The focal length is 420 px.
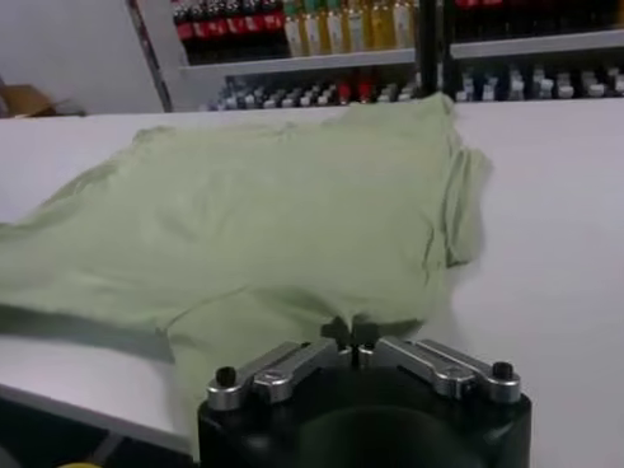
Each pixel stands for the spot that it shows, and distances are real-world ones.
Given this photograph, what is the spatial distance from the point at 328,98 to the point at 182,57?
23.45 inches

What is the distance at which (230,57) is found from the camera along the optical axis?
1.538m

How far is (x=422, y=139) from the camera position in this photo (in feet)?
1.824

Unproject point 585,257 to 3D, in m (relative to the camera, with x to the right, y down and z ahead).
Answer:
(0.241, 0.021, 0.352)

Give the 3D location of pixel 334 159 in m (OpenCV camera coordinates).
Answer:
(0.031, -0.096, 0.546)

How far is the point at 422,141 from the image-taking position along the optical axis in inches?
21.63

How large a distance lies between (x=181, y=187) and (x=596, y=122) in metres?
0.553

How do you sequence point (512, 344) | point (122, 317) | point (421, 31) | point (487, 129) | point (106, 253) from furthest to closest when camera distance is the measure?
point (421, 31), point (487, 129), point (106, 253), point (122, 317), point (512, 344)

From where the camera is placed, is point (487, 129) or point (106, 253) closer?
point (106, 253)

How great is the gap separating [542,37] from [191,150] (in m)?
1.064

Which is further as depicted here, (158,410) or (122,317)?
(122,317)

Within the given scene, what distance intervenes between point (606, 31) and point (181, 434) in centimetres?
137.7

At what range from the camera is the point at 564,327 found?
0.299m

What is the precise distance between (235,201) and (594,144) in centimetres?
44.2

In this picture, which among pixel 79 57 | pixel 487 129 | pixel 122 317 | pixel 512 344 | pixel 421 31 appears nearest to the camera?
pixel 512 344

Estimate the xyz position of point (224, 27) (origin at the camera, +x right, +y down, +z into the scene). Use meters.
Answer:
(-0.304, -0.721, 1.492)

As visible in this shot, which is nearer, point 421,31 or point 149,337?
point 149,337

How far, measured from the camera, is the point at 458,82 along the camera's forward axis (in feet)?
4.549

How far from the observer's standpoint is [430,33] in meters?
1.180

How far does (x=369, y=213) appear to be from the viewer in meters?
0.438

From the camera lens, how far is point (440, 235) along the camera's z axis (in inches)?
15.44

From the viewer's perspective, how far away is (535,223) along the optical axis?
0.400m

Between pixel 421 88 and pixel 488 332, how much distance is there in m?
1.111
